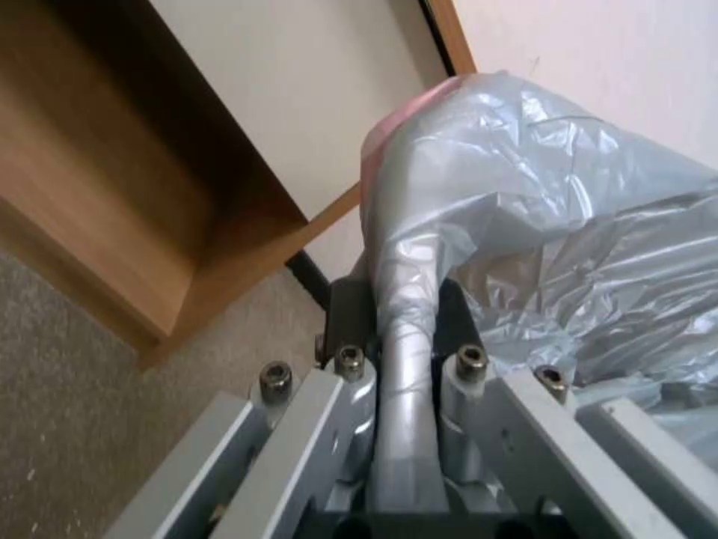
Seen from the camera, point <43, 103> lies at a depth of 36.9cm.
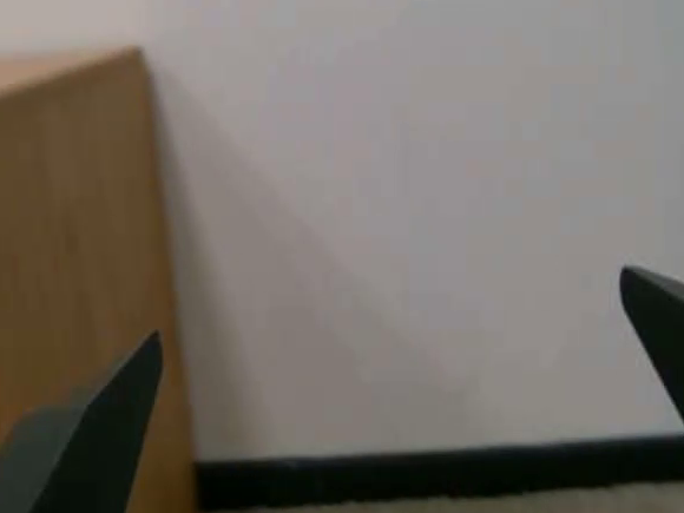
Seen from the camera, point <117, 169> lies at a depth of 52.9cm.
